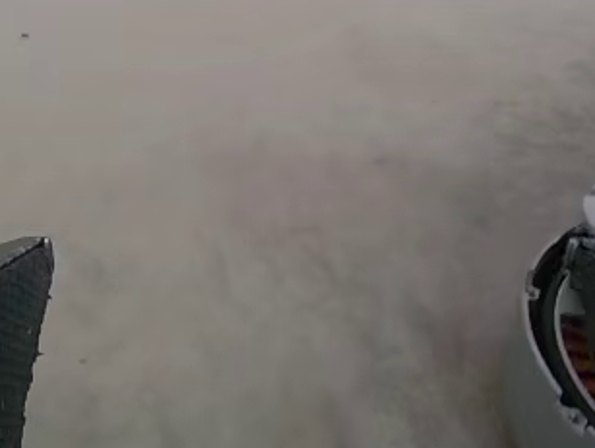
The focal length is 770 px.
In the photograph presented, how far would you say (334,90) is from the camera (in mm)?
259

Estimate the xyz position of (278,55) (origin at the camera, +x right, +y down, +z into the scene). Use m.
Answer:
(-0.007, -0.061, 0.276)

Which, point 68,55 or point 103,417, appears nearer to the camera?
point 103,417

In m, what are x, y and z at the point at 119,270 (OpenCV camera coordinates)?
(-0.043, 0.011, 0.180)

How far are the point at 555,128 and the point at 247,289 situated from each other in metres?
0.13

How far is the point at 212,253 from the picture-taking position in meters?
0.19

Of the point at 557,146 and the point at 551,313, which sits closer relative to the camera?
the point at 551,313

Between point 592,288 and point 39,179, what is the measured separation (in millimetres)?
154

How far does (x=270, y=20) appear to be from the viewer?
0.30 meters

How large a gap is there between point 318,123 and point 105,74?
0.251 feet

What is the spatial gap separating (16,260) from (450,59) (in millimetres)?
225

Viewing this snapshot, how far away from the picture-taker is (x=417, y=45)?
0.29 m

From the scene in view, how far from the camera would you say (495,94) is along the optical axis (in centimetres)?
26.5

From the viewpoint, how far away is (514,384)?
0.491ft

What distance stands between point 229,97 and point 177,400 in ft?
0.41

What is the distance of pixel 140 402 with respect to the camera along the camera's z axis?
15.0 centimetres

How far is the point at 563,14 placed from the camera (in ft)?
1.07

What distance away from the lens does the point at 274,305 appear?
0.576 feet

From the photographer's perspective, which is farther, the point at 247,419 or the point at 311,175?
the point at 311,175

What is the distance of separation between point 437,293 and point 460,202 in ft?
0.13

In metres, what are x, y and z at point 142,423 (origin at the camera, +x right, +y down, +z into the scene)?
(-0.030, 0.039, 0.147)
